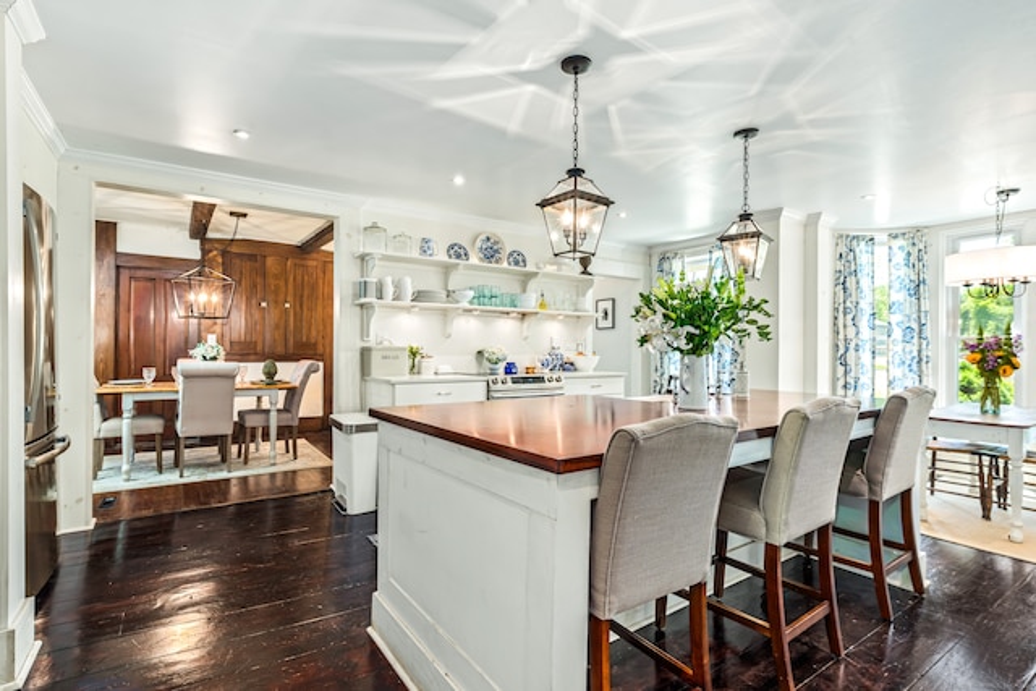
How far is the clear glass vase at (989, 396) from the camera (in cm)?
364.3
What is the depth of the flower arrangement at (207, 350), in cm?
547.5
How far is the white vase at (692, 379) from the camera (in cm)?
264.1
